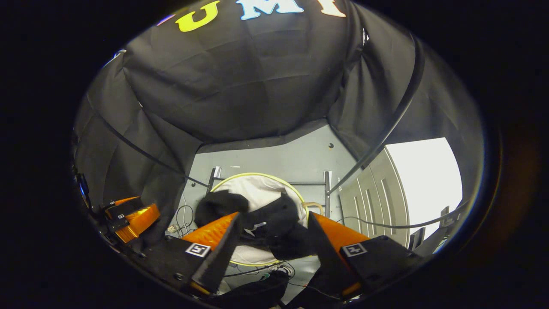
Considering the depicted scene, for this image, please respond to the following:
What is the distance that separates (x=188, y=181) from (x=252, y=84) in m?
0.930

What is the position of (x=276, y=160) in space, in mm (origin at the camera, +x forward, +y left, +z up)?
(943, -9, -23)

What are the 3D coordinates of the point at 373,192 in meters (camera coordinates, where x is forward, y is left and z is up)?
(0.325, -0.295, -0.117)

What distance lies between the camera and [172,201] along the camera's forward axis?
2.497ft

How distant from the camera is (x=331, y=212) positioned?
68.4cm

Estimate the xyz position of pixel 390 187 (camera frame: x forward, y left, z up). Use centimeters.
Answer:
(24.1, -28.2, -8.2)

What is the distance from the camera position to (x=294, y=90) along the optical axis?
718 mm

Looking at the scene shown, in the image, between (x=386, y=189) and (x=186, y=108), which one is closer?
(x=386, y=189)

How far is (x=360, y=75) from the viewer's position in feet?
2.001

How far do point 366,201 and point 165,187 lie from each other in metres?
1.149

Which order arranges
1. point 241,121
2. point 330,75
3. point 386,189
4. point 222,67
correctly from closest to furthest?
point 386,189 → point 222,67 → point 330,75 → point 241,121

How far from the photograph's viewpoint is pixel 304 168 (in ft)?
2.909

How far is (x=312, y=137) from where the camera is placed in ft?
3.295

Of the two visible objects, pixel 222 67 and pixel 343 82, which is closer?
pixel 222 67

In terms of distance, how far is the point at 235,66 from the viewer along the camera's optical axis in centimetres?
54.5

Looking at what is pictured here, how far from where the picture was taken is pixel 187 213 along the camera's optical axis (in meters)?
0.775

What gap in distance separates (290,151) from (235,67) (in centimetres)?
71.5

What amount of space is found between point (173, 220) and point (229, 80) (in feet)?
3.817

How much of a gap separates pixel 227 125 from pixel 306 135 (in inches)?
23.01

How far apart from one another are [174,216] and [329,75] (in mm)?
1564

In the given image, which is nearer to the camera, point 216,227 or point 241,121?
point 216,227

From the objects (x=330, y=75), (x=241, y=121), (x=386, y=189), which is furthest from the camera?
(x=241, y=121)

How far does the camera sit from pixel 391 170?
0.239 metres
